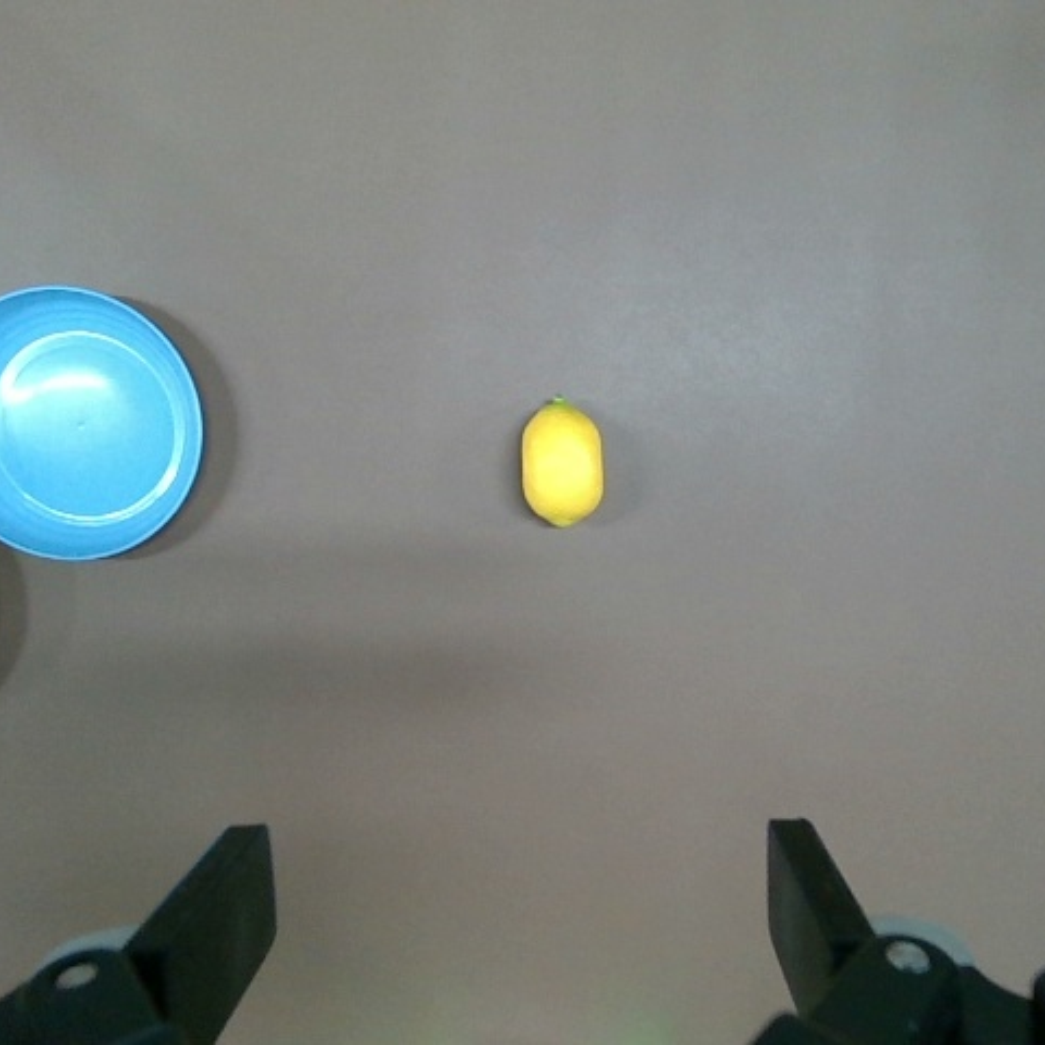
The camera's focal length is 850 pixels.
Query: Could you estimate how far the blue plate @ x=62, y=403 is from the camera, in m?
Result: 0.618m
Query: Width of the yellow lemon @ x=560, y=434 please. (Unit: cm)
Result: 5.5cm
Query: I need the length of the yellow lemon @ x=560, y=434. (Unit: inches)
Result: 3.5in
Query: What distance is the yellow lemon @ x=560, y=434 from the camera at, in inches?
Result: 23.0in
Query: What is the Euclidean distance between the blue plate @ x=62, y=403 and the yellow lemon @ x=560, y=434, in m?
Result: 0.372m
